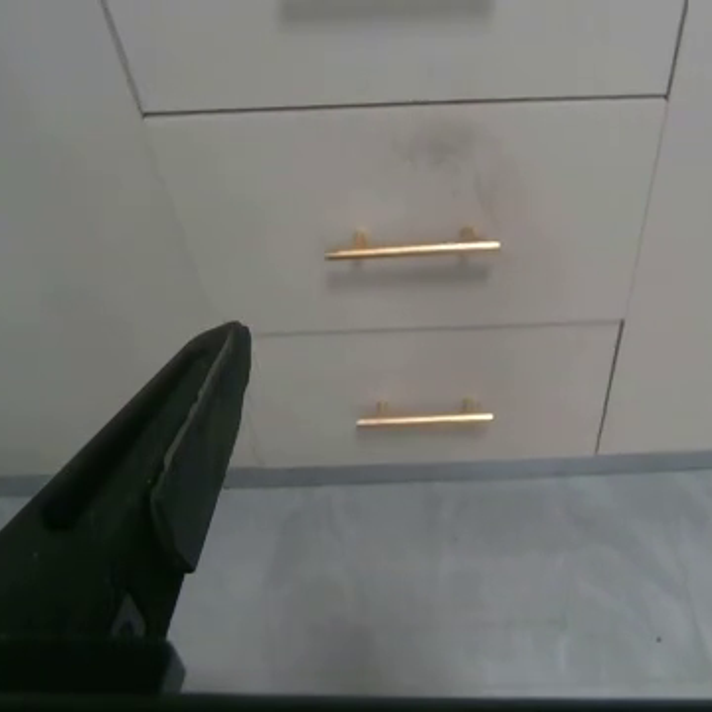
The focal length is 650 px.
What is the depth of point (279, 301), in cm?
59.4
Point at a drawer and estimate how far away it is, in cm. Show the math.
Position in the image: (527, 171)
Endpoints: (184, 226), (643, 208)
Apparent span = sqrt((643 - 184)^2 + (226 - 208)^2) = 459 px
Physical span ≈ 38.4 cm
Distance = focal length * physical span / apparent span = 650 * 38.4 / 459 = 54.4 cm
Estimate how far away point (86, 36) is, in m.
0.437
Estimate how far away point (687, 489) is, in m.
0.843
